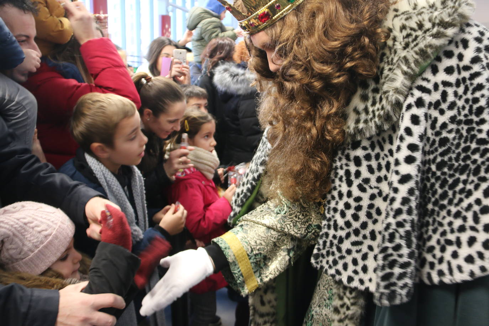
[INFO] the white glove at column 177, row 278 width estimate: 0.10 meters
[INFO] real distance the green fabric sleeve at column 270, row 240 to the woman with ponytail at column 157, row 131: 0.78 meters
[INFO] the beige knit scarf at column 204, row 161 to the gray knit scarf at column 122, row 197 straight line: 0.50 meters
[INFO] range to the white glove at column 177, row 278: 1.29 meters
